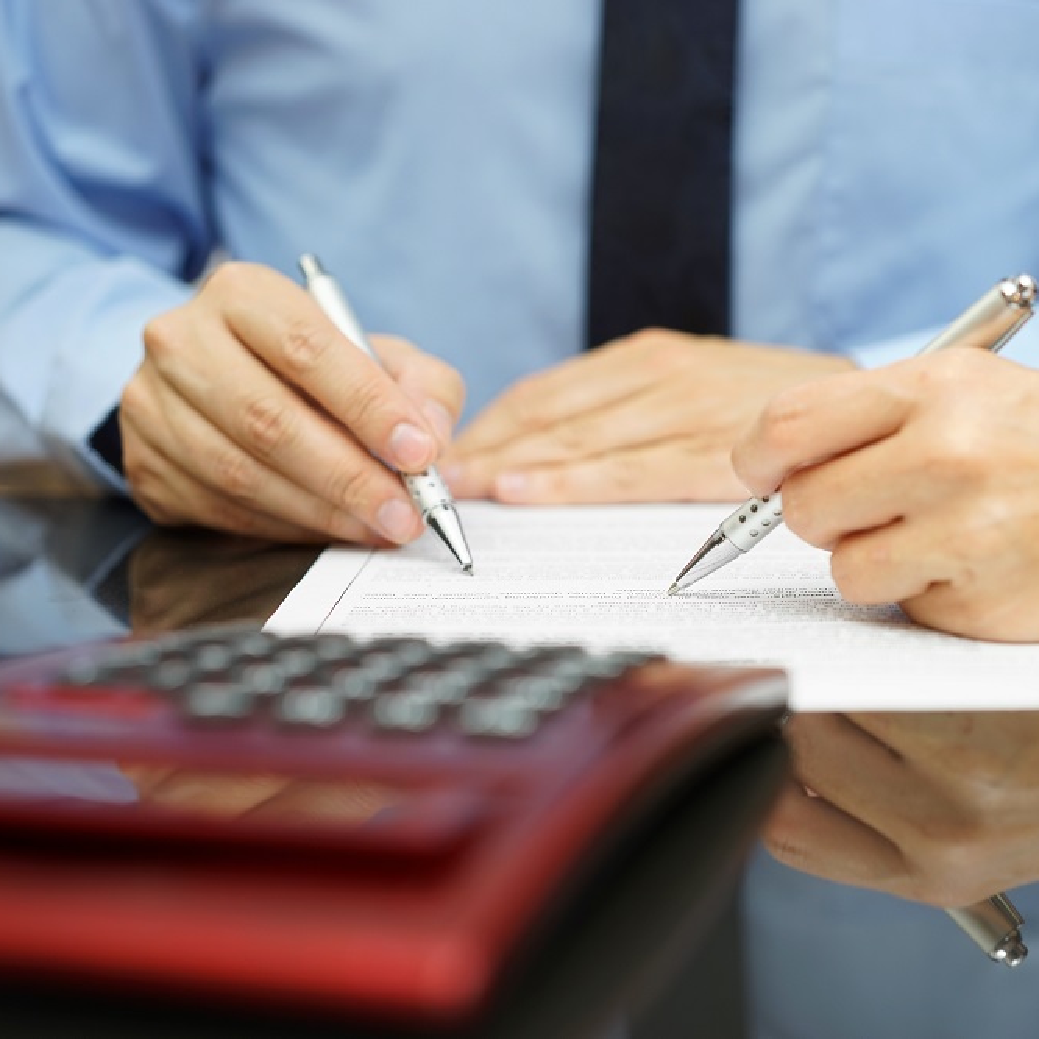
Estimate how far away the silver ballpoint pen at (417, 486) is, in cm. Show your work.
Opposite edges: (309, 252), (468, 572)
Actual span parallel to the image plane ≈ 10.6 cm
Span in pixels = √((468 - 309)² + (572 - 252)²) = 357 px
Focal length ≈ 2380 px
Depth = focal length × actual span / span in pixels = 2380 × 10.6 / 357 = 70.7 cm
